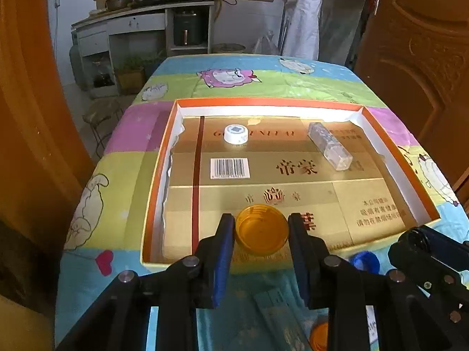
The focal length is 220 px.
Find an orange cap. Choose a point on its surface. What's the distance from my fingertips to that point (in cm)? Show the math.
Where the fingertips would meet: pixel (262, 220), depth ≈ 13.1 cm
Orange cap: pixel (262, 229), depth ≈ 11.6 cm
Forward = object depth − fingertip depth = 11.6 − 13.1 = -1.5 cm
Right of the fingertips ≈ 0.0 cm
Down from the fingertips ≈ 0.2 cm
Total distance = √(forward² + right² + down²) = √((-1.5)² + 0.0² + 0.2²) = 1.5 cm
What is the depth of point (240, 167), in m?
0.24
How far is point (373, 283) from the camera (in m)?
0.07
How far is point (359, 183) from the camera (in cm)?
24.7
